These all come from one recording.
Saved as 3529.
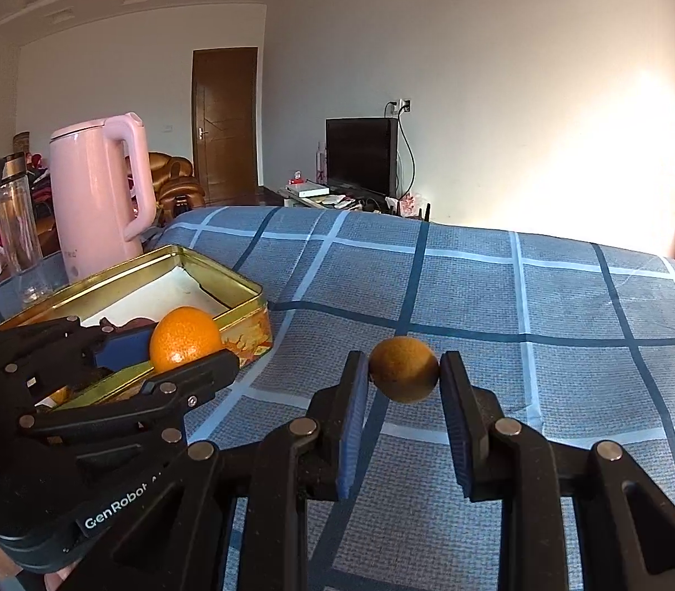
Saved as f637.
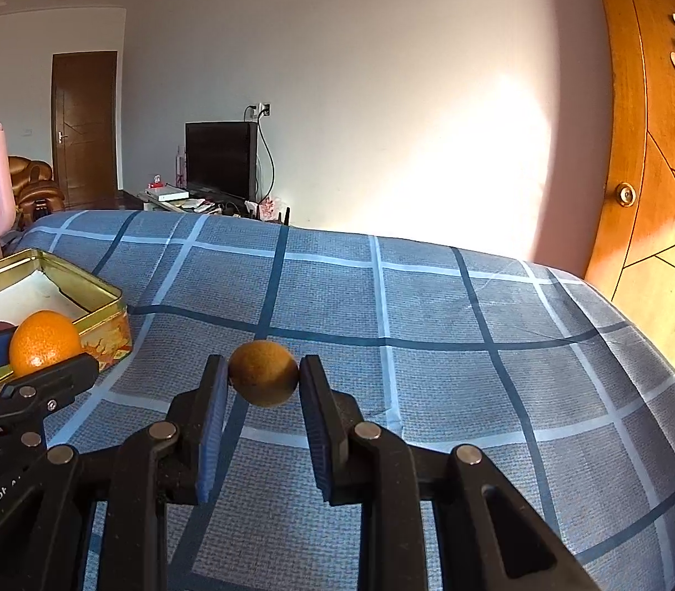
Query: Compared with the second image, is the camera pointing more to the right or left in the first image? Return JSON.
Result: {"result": "left"}
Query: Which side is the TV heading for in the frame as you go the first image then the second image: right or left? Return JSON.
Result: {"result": "left"}
